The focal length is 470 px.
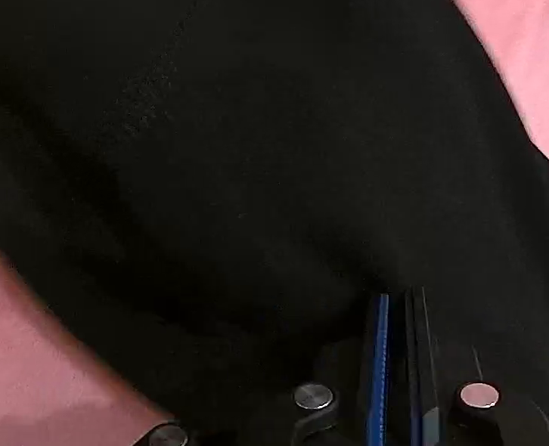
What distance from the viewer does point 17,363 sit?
0.138 m

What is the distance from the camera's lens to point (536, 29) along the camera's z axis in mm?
341

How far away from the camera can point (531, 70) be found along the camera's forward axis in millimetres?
353

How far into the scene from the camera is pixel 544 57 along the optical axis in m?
0.357

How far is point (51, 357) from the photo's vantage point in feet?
0.465

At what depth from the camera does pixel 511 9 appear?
1.051 feet
